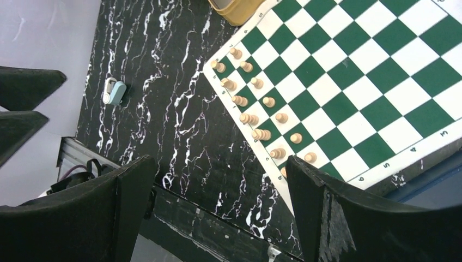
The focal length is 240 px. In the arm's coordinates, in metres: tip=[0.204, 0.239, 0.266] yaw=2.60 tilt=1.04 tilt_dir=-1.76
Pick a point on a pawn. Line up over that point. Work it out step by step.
Pawn: at (245, 65)
Going straight down, the gripper lands at: (307, 154)
Gap right in the image: about -0.091 m
Gap up in the image: about 0.149 m
Image right, in the arm's axes = (cos(yaw), sin(yaw)) = (cos(2.60), sin(2.60)) = (-0.857, 0.516)
Image up, in the arm's axes = (-sin(yaw), cos(yaw)) = (-0.516, -0.857)
Move = gap right * image right + gap up * image up = -0.091 * (-0.857, 0.516) + 0.149 * (-0.516, -0.857) = (0.001, -0.175) m
Goal = tip + move = (0.204, 0.239) + (0.001, -0.175) = (0.205, 0.064) m
Length of the move = sqrt(0.001^2 + (-0.175)^2) = 0.175 m
Lined up before moving (within 0.02 m)? 0.175 >= 0.02, so no
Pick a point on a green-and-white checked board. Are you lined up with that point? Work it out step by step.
Green-and-white checked board: at (355, 60)
Going straight down, the gripper lands at: (307, 154)
Gap right in the image: about 0.072 m
Gap up in the image: about 0.134 m
Image right, in the arm's axes = (cos(yaw), sin(yaw)) = (cos(2.60), sin(2.60)) = (-0.857, 0.516)
Image up, in the arm's axes = (-sin(yaw), cos(yaw)) = (-0.516, -0.857)
Move = gap right * image right + gap up * image up = 0.072 * (-0.857, 0.516) + 0.134 * (-0.516, -0.857) = (-0.131, -0.078) m
Goal = tip + move = (0.204, 0.239) + (-0.131, -0.078) = (0.073, 0.161) m
Length of the move = sqrt((-0.131)^2 + (-0.078)^2) = 0.152 m
Lined up (within 0.02 m)? 0.152 >= 0.02, so no
